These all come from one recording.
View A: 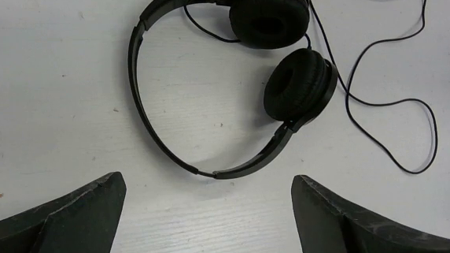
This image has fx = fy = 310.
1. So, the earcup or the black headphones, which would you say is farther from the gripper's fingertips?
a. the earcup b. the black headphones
b
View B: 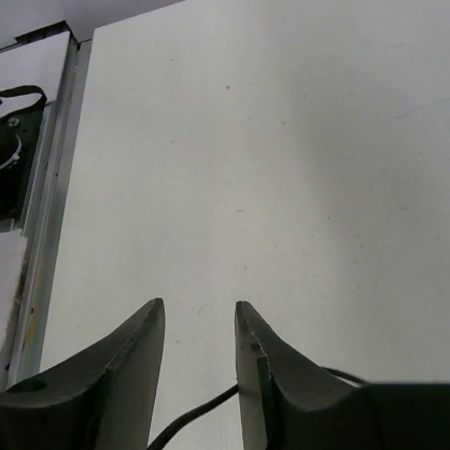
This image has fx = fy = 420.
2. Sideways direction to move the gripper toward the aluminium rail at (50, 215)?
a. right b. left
b
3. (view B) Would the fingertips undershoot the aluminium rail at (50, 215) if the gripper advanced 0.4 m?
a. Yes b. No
b
